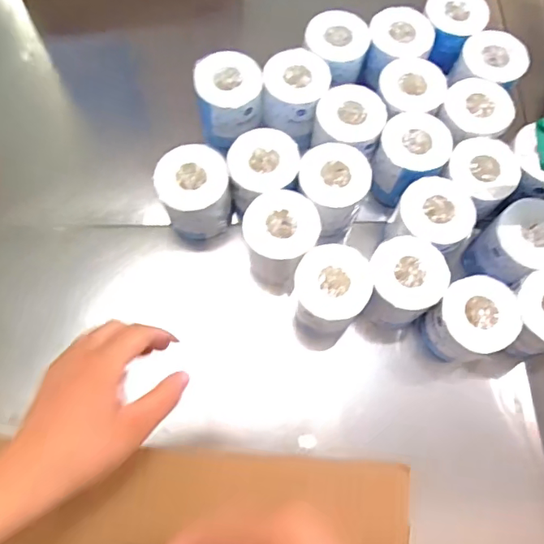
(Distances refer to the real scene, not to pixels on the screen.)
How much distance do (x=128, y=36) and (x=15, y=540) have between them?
0.89 metres

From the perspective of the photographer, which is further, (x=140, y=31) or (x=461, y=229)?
(x=140, y=31)

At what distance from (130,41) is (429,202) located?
657mm

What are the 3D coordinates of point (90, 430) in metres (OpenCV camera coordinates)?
(-0.109, 0.095, 0.305)

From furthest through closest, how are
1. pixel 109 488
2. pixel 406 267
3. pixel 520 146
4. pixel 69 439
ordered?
pixel 520 146, pixel 406 267, pixel 109 488, pixel 69 439

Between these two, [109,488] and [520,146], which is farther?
[520,146]

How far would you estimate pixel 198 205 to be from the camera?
0.68 metres

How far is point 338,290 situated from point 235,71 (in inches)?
14.57

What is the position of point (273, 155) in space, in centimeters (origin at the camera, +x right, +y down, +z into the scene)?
(0.2, -16.2, 70.6)

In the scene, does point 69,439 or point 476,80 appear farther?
point 476,80

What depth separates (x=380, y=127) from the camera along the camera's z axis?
721 mm

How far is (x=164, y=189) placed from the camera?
0.69 metres

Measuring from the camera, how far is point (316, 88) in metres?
0.75

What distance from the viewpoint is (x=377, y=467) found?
35.8 centimetres

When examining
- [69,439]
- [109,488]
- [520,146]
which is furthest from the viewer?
[520,146]

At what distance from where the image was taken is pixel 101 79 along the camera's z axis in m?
0.98

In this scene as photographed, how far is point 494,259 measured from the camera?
27.88 inches

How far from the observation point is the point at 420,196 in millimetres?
689

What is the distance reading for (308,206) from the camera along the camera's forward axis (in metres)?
0.68

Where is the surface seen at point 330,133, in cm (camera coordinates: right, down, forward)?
(8.2, -19.6, 71.9)

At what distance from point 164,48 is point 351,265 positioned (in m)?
0.63

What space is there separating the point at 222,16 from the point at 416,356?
74.2 centimetres

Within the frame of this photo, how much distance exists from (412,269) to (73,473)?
48.1 cm
